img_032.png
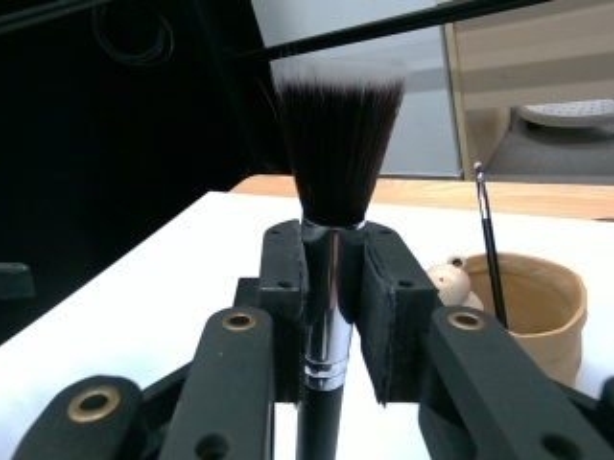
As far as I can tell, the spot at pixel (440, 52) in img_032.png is 1.37m from the camera.
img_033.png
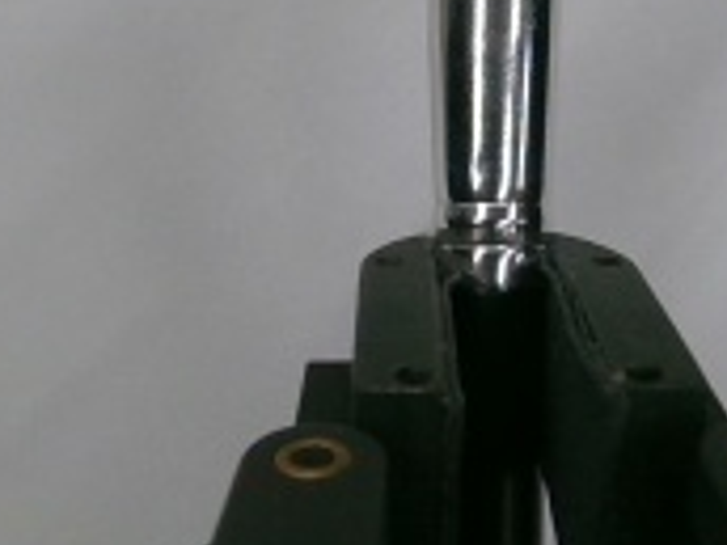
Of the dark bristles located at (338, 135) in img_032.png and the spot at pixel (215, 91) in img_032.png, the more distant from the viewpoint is the spot at pixel (215, 91) in img_032.png.
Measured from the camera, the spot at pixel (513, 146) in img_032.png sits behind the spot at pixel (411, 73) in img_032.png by 0.34m.
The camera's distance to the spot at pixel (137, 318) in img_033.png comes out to 0.18m.
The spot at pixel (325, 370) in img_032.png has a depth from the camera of 0.11m.
